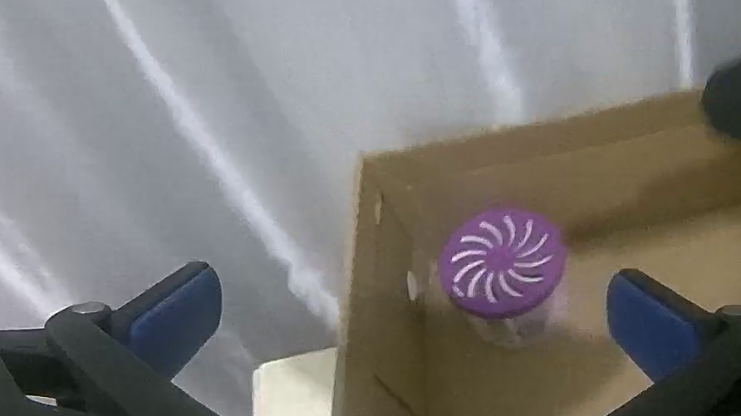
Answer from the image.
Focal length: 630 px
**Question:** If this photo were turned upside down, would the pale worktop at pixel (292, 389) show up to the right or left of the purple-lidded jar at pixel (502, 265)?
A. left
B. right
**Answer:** B. right

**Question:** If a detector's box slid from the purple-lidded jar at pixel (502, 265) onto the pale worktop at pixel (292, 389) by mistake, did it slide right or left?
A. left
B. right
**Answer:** A. left

